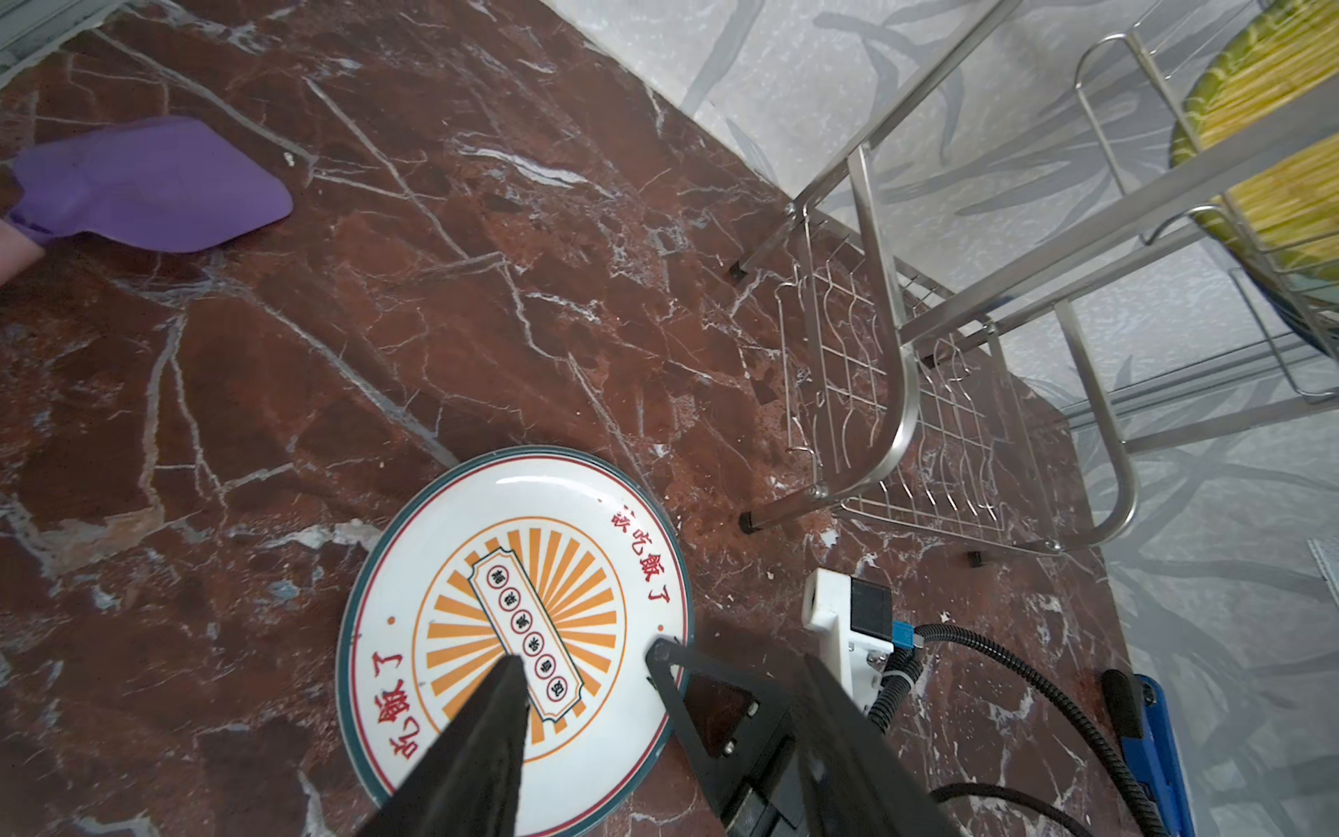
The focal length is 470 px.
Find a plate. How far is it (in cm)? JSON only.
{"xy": [527, 559], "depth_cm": 26.2}
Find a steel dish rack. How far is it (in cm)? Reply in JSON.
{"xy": [890, 425], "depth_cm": 26.2}
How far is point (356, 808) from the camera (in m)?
0.201
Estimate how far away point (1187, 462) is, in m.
0.694
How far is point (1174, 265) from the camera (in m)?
0.590
